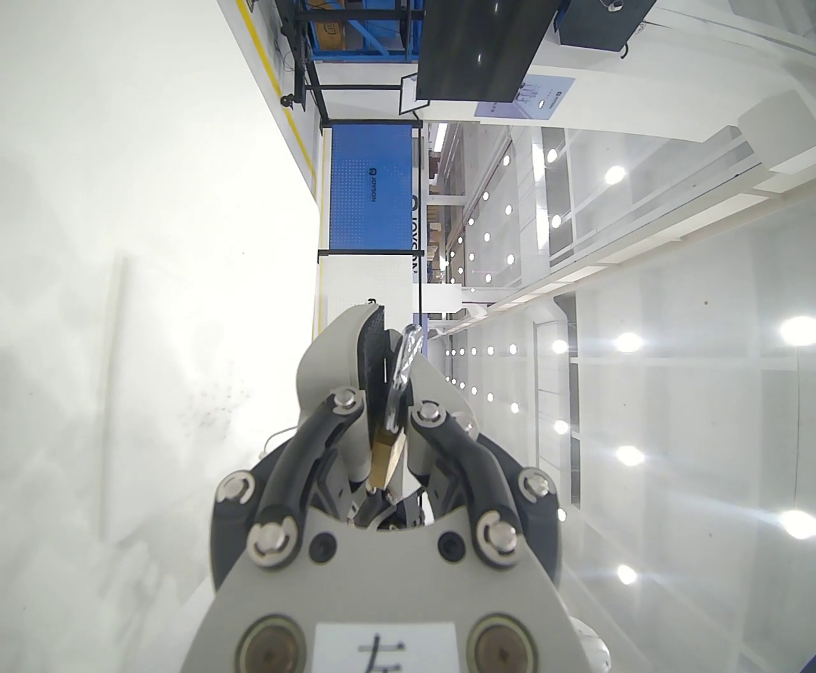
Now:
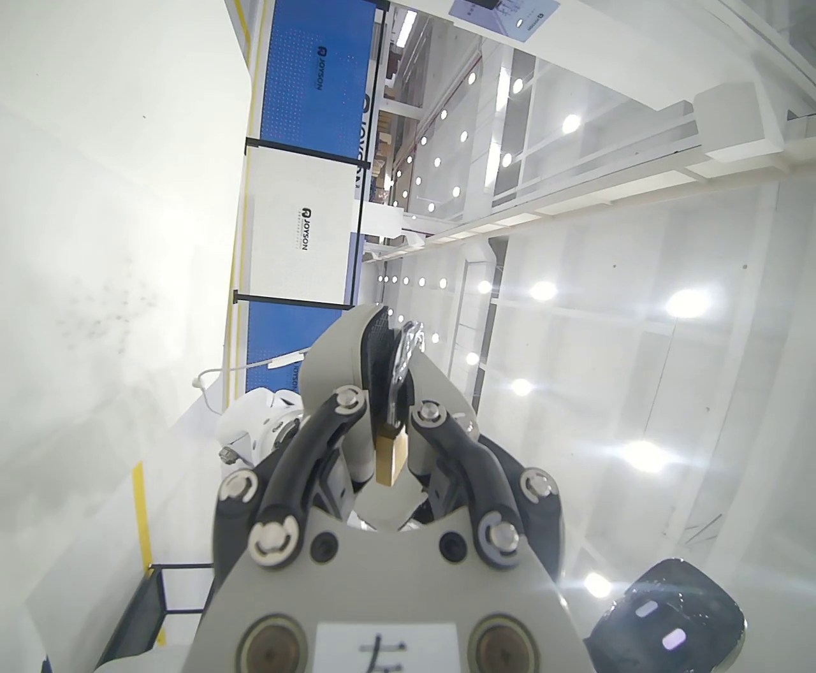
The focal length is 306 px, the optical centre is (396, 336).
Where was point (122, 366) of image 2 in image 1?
[224, 451]
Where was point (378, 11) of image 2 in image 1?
[414, 129]
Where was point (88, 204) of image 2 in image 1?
[205, 322]
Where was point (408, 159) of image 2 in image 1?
[459, 240]
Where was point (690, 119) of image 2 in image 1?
[740, 141]
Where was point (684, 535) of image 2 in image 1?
out of view
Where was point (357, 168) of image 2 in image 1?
[413, 257]
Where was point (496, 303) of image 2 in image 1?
[577, 362]
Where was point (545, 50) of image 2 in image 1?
[571, 120]
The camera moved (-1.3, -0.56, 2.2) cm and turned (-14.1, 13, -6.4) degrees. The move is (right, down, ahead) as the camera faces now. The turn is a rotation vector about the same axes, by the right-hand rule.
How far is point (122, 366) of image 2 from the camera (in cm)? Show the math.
Match in image 1: (224, 451)
Lens distortion: too large to triangulate
Estimated depth ≈ 28.4 cm
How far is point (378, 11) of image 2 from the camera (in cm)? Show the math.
Match in image 1: (414, 129)
Lens distortion: too large to triangulate
Estimated depth ≈ 260.9 cm
